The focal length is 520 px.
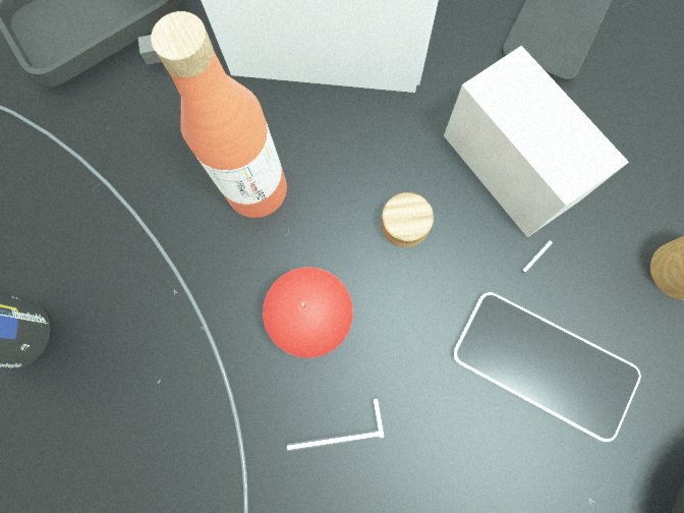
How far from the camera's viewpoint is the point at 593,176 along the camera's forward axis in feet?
1.310

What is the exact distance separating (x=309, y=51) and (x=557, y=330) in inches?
13.13

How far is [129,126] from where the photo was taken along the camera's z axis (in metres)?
0.520

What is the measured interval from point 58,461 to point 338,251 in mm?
312

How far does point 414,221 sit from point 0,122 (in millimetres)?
442

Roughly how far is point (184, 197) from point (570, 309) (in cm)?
37.4

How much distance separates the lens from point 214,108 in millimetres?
324

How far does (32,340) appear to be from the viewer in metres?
0.441

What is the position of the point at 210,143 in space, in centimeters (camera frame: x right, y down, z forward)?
(-9.0, -7.8, 34.8)

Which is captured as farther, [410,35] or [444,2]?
[444,2]

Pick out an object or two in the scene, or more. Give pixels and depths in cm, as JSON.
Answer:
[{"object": "hex key", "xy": [345, 438], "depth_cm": 44.0}, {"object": "cylinder", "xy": [406, 220], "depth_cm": 46.3}, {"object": "cube", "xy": [148, 50], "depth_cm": 51.8}, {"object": "bottle", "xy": [220, 118], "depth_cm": 33.2}]

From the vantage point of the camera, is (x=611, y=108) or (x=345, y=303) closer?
(x=345, y=303)

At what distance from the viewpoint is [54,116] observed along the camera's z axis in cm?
52.5

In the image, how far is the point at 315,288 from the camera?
40.8 centimetres

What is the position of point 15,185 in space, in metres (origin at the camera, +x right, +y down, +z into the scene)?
(-0.331, -0.072, 0.508)

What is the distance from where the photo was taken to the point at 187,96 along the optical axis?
310 millimetres

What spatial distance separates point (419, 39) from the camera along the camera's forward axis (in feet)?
1.446

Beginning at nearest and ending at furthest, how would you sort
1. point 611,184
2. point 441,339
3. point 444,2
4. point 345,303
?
point 345,303, point 441,339, point 611,184, point 444,2
